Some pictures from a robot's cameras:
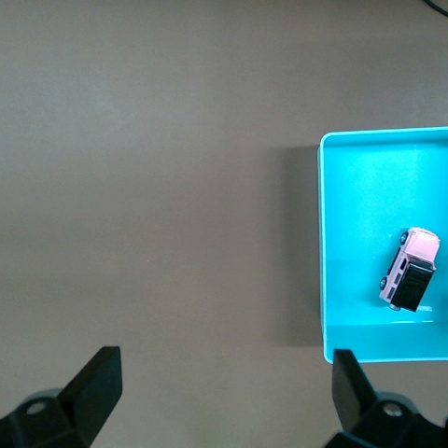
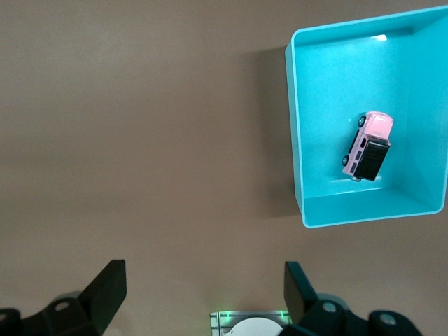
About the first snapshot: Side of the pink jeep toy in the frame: right.
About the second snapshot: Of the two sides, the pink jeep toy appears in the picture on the right.
